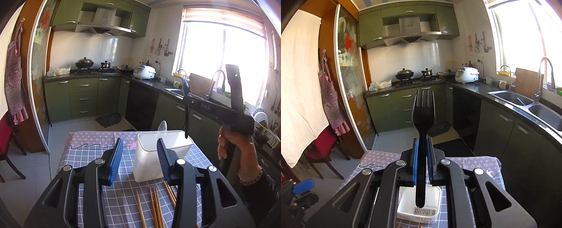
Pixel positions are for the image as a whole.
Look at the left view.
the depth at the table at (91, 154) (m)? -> 0.349 metres or so.
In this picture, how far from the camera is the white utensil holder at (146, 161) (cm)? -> The white utensil holder at (146, 161) sits about 22.7 centimetres away.
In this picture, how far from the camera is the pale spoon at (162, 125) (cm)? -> Roughly 27.2 centimetres from the viewpoint.
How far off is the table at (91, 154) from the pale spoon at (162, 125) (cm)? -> Approximately 27.3 centimetres.
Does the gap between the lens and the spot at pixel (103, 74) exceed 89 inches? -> no
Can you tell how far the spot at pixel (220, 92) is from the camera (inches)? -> Approximately 40.9 inches.
